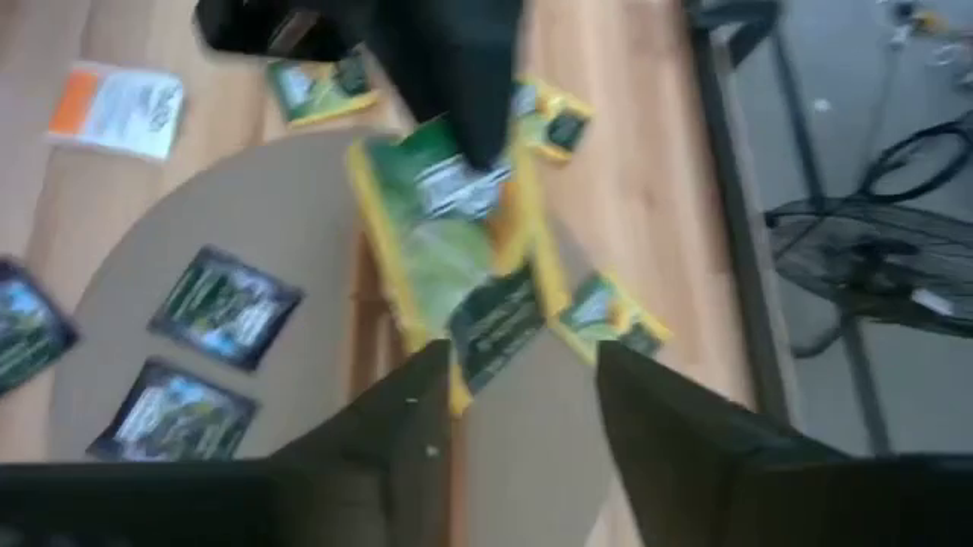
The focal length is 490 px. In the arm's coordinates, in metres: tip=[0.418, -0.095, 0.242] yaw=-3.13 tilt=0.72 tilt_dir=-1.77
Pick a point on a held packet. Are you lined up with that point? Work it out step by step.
Held packet: pixel (449, 259)
Spot straight below the gripper: (500, 379)
Gap right in the image ≈ -0.018 m
Gap up in the image ≈ 0.027 m
Image right, in the arm's axes = (cos(yaw), sin(yaw)) = (cos(-3.13), sin(-3.13)) = (-1.000, -0.012)
Image up, in the arm's axes = (-sin(yaw), cos(yaw)) = (0.012, -1.000)
Move = gap right × image right + gap up × image up = -0.018 × (-1.000, -0.012) + 0.027 × (0.012, -1.000) = (0.018, -0.027) m
Target = tip + move = (0.418, -0.095) + (0.018, -0.027) = (0.436, -0.122) m
Length of the move = √(0.018² + (-0.027)²) = 0.032 m
Lined up (within 0.02 m)? 0.032 ≥ 0.02, so no
